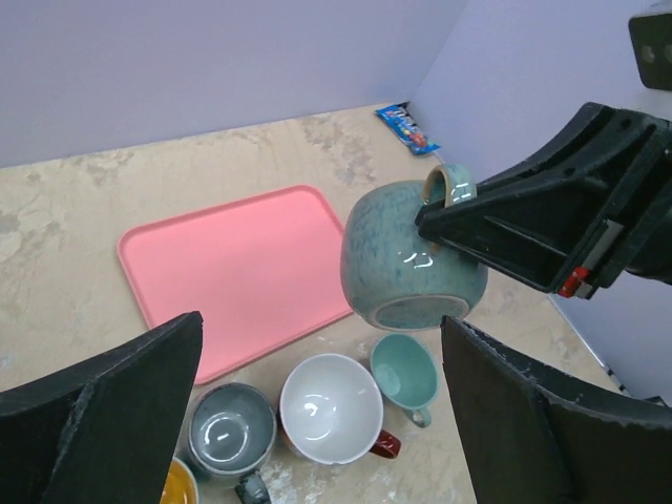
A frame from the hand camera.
Question: Flicking between left and right images of a stereo camera here, which would appear to jump more: the teal cup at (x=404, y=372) or the glazed mug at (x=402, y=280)?
Answer: the glazed mug

Question: Suppose the teal cup and the glazed mug were shifted, keeping their distances from the camera, so it looked straight through both. Which would be at the back, the glazed mug or the teal cup?
Answer: the teal cup

